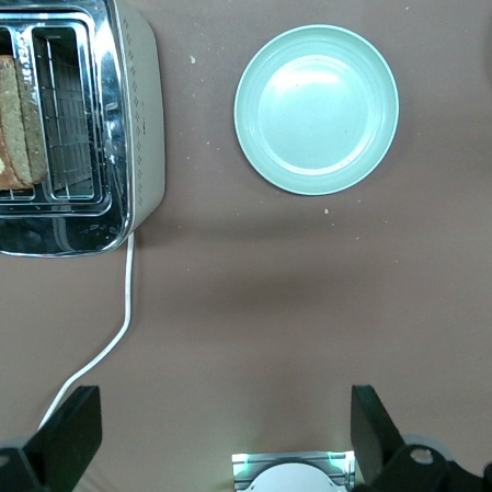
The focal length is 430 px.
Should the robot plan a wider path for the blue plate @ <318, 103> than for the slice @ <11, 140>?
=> yes
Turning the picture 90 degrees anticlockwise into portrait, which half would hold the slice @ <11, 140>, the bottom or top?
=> bottom
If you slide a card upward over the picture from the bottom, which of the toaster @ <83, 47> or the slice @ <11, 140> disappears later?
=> the toaster
